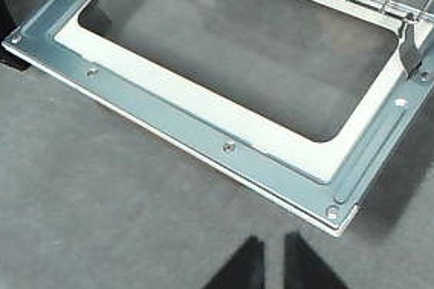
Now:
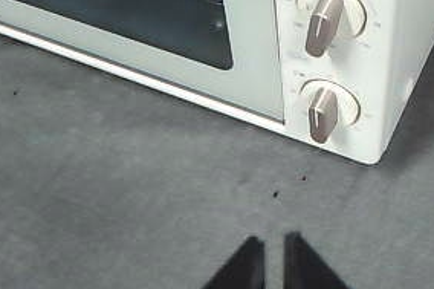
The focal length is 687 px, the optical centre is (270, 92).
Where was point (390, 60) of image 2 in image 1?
out of view
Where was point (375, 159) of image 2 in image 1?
out of view
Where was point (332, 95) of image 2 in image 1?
out of view
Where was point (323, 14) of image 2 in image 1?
out of view
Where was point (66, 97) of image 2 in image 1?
out of view
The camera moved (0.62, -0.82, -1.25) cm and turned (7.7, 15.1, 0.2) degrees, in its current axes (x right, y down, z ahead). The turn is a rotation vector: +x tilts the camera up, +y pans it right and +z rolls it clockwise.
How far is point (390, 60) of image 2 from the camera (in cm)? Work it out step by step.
In image 1: out of view, so can't triangulate
Depth by eye ≈ 35.2 cm
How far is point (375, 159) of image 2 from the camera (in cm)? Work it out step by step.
In image 1: out of view, so can't triangulate
Depth by eye ≈ 42.5 cm
